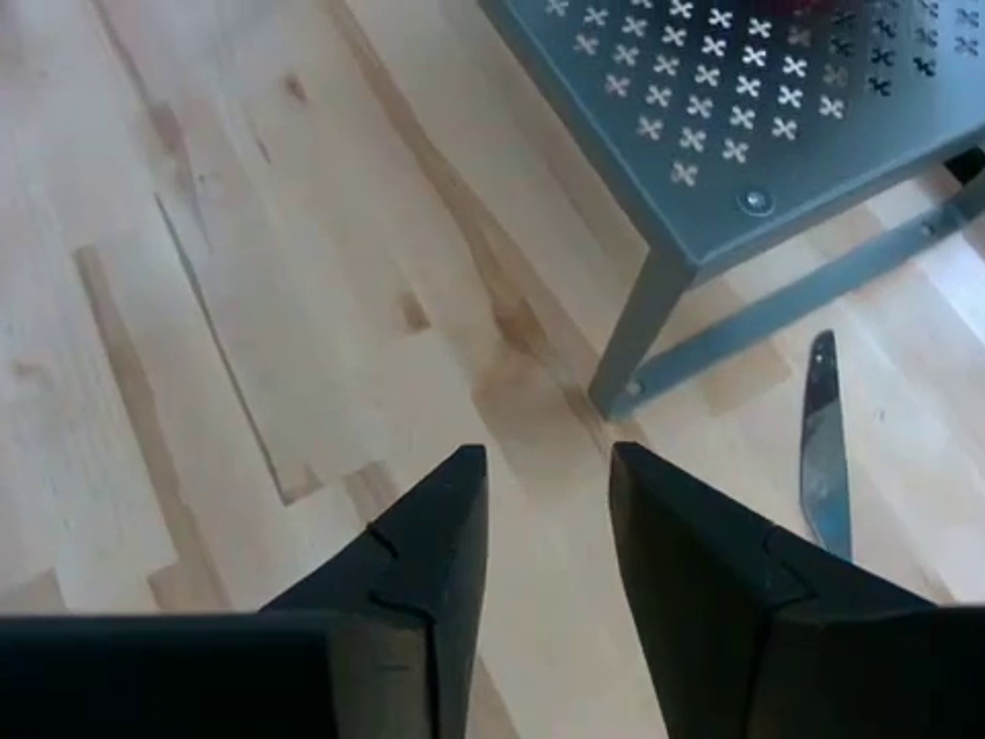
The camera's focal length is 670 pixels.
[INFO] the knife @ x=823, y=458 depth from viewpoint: 28.1 centimetres
